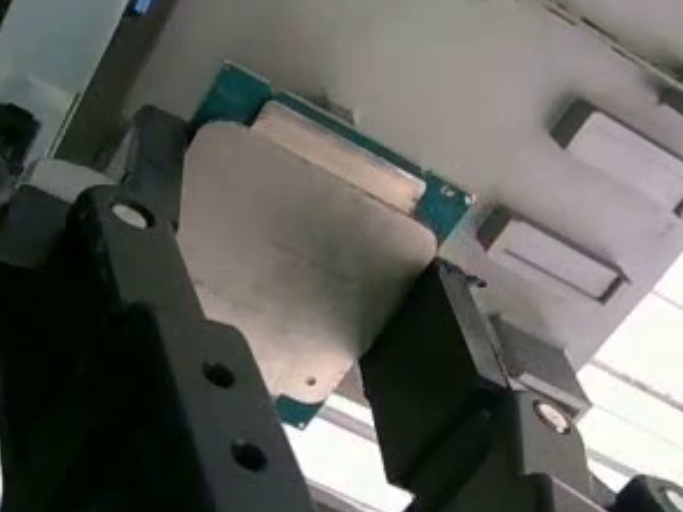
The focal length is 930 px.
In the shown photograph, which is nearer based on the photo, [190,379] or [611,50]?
[190,379]

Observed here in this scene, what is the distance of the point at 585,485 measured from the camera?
0.112 metres

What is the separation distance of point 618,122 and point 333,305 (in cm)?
21.8

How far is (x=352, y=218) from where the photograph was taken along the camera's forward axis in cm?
14.2

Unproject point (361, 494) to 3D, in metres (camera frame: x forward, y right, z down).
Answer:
(0.425, 0.008, 0.109)

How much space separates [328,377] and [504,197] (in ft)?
0.702

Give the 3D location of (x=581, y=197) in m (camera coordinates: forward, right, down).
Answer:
(0.359, 0.089, -0.022)

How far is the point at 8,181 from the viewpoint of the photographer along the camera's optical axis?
104 millimetres

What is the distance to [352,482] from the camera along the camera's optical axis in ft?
1.382

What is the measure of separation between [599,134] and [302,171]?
224 mm

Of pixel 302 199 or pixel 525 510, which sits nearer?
pixel 525 510

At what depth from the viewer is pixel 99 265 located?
9.7 centimetres

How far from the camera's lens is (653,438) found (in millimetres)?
427

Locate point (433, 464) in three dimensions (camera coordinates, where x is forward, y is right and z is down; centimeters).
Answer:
(12.9, 1.2, 2.9)

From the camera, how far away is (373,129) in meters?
0.339

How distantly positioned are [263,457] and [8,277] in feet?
0.134

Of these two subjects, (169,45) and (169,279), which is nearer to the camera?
(169,279)

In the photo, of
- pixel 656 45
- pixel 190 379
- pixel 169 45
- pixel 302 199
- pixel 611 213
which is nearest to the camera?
pixel 190 379

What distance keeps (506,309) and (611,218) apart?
53mm

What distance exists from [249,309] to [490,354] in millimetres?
39

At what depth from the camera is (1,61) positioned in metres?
0.153

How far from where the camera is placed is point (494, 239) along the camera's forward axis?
353 millimetres

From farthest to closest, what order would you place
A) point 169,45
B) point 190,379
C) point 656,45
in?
1. point 656,45
2. point 169,45
3. point 190,379
